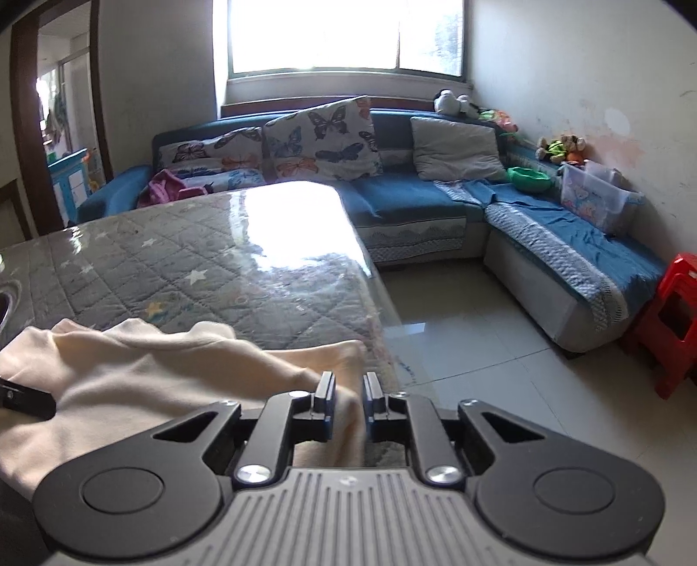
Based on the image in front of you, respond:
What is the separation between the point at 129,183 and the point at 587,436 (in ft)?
7.034

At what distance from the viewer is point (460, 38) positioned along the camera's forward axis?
6.803 ft

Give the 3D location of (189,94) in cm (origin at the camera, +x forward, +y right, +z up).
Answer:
(146.0, -93.3, 122.2)

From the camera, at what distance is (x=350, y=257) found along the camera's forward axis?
0.333 m

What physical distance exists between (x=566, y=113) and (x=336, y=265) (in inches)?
82.60

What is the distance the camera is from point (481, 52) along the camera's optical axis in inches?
77.39

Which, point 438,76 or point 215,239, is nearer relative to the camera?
point 215,239

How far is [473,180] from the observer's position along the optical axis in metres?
1.621

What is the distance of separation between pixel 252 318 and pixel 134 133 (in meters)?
2.018

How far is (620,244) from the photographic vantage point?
1076 millimetres

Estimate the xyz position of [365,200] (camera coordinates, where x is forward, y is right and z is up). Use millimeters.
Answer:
(1408, 83, 452)

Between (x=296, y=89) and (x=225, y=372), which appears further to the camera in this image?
(x=296, y=89)

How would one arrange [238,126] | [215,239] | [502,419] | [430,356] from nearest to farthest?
1. [502,419]
2. [215,239]
3. [430,356]
4. [238,126]

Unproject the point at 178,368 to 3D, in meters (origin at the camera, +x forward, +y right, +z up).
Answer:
(0.170, -0.099, -0.039)

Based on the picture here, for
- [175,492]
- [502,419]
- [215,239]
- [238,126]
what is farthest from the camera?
[238,126]

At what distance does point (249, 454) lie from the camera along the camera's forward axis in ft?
0.206

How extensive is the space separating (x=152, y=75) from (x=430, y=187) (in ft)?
5.810

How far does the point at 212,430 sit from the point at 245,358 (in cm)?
10.4

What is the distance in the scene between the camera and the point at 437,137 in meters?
1.720

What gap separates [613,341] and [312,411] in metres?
1.569

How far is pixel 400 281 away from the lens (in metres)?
1.454

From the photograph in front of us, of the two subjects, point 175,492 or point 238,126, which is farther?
point 238,126

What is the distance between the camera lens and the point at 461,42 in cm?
208.1
